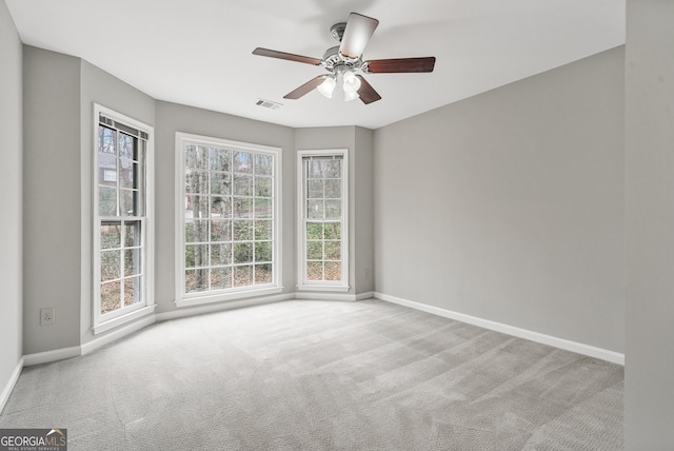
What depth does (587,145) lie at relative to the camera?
112 inches

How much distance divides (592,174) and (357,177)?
2.88 m

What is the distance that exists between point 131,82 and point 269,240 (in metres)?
2.52

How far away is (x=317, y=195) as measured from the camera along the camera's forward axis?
5047 millimetres

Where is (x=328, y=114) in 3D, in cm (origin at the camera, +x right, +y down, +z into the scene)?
(-12, -150, 437)

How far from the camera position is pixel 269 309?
14.5 ft

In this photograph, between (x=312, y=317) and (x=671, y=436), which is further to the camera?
(x=312, y=317)

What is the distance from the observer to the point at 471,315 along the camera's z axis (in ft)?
12.4

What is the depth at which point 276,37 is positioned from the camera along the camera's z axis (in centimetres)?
254

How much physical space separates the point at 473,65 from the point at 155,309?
4335 mm

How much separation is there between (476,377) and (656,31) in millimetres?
2301

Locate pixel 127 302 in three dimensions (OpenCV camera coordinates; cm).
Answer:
(-230, 85, 356)

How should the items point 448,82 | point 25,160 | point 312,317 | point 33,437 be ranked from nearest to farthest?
point 33,437
point 25,160
point 448,82
point 312,317

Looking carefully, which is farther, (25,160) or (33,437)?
(25,160)

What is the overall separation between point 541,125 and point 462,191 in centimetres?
103

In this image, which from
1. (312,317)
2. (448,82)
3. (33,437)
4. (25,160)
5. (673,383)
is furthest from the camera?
(312,317)

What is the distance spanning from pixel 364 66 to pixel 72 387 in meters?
3.20

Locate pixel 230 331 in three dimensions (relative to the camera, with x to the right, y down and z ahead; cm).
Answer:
(-117, 116, 355)

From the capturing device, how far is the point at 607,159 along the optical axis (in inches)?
107

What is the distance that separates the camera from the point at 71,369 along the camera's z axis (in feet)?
8.66

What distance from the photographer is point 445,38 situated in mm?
2553

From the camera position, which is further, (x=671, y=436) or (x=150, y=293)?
(x=150, y=293)

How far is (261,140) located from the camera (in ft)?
15.4
